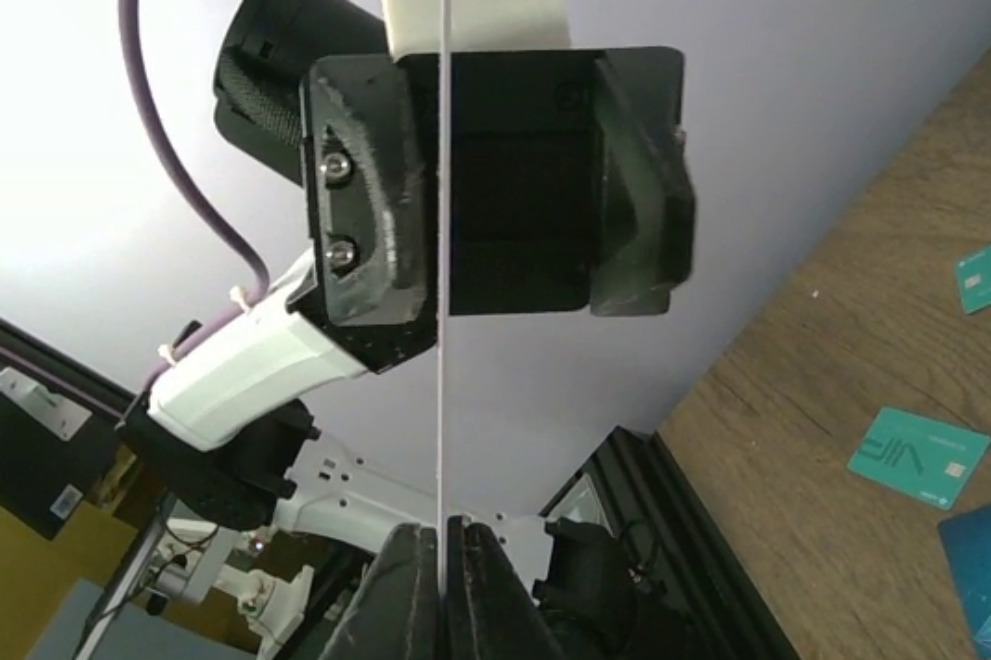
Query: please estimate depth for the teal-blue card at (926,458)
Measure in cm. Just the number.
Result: 47.8
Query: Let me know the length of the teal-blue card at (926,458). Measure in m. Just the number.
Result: 0.076
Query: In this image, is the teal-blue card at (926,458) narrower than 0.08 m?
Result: yep
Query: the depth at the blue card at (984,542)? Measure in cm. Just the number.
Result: 41.7
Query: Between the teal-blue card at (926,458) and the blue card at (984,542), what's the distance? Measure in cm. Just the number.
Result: 7.1
